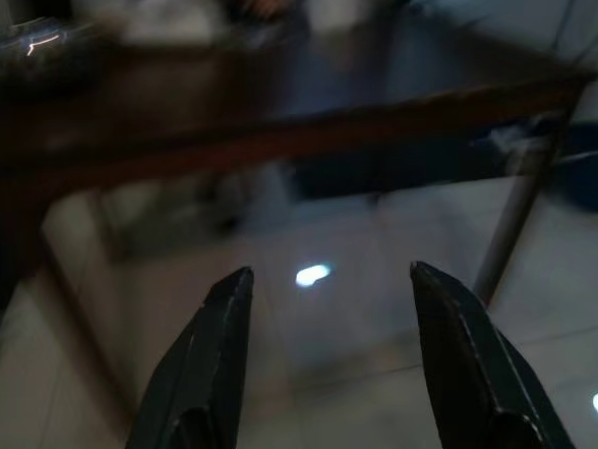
Tell me by how much the surface at (133,19) is farther from the camera than the surface at (457,399). Use cm. Number only. 69.6
Quick check: how far is the surface at (244,350) from the surface at (457,399), in cm? Number only. 4.6
checking depth order, the surface at (244,350) or the surface at (354,392) nearer the camera? surface at (244,350)
Tell me how far into the scene the surface at (320,37) sits, measured from the camera. Use cm. Number only. 90.1
Pick the nearer of the surface at (69,432) and the surface at (453,435). surface at (453,435)
Please give distance of the surface at (133,19) from the surface at (69,432). Use cm. Number only. 81.8
